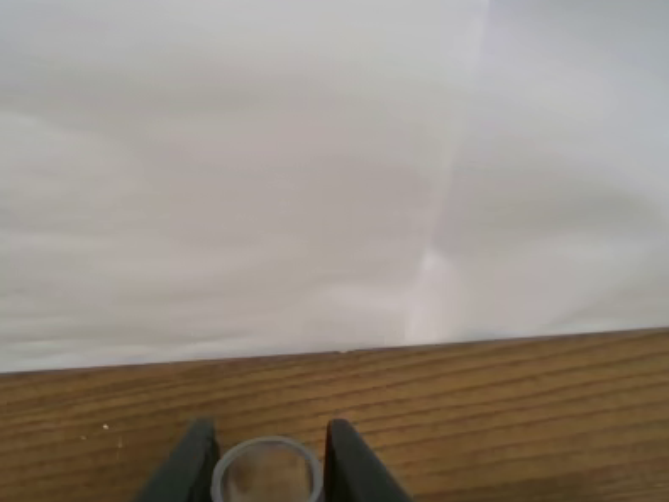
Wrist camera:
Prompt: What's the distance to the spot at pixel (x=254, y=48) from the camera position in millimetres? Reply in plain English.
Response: Roughly 195 millimetres from the viewpoint.

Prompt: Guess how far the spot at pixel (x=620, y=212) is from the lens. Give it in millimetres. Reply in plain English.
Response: It's roughly 272 millimetres from the lens.

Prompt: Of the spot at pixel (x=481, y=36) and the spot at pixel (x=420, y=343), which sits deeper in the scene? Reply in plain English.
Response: The spot at pixel (x=420, y=343) is farther.

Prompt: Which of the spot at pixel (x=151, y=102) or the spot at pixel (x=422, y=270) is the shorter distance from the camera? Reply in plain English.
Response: Pretty sure it's the spot at pixel (x=151, y=102).

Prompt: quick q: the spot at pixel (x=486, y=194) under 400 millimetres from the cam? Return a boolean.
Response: True

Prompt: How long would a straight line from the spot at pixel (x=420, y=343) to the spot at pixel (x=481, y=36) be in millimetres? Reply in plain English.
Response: About 150 millimetres.

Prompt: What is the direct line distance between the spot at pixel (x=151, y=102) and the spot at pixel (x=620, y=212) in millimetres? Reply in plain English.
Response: About 216 millimetres, straight-line.

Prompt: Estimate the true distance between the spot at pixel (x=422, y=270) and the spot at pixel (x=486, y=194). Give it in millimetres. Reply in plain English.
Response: approx 45 millimetres

